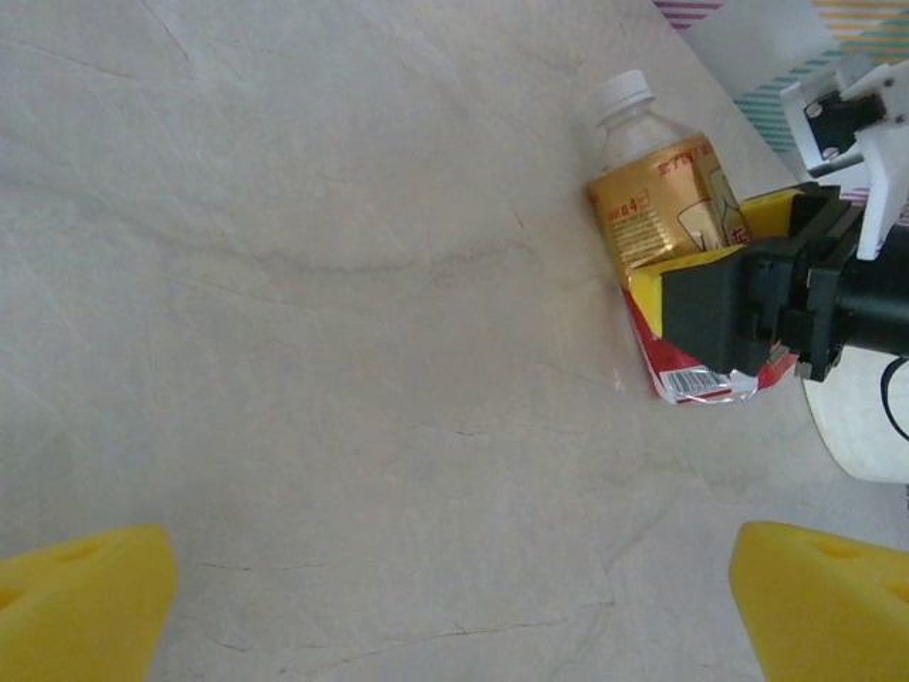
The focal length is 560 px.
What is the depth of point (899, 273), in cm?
22.3
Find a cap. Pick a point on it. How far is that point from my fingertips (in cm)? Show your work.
Where the fingertips would meet: pixel (451, 554), depth ~ 9.3 cm
Cap: pixel (622, 91), depth ~ 29.4 cm
Ahead = object depth - fingertip depth = 29.4 - 9.3 = 20.1 cm
Right of the fingertips ~ 9.3 cm
Down from the fingertips ~ -16.8 cm
Distance = sqrt(ahead**2 + right**2 + down**2) = sqrt(20.1**2 + 9.3**2 + (-16.8)**2) = 27.8 cm
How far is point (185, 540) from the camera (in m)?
0.169
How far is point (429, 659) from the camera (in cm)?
21.2
